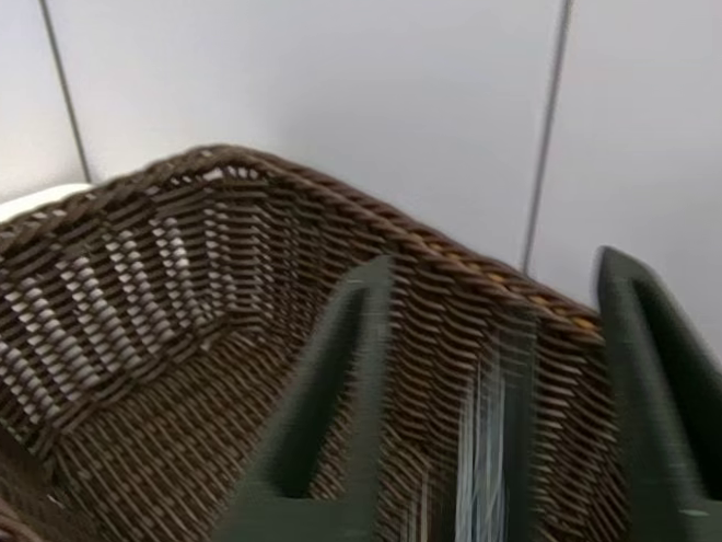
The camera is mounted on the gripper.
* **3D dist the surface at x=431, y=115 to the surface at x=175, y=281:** 18.8 centimeters.
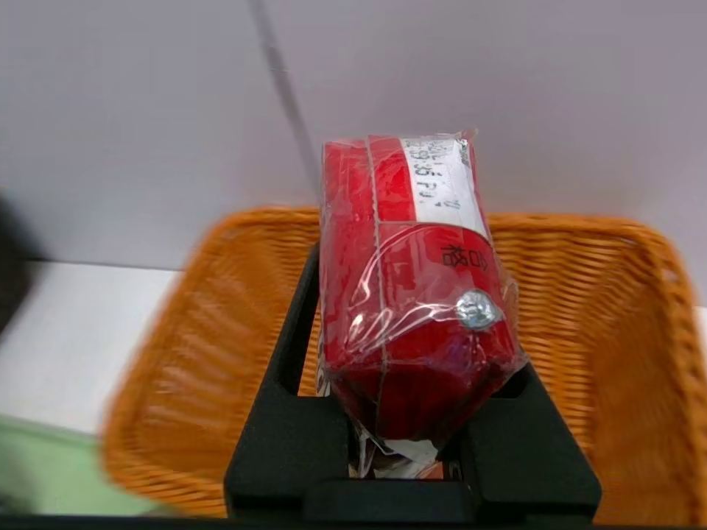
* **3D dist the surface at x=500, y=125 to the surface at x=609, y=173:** 7.3 centimeters.
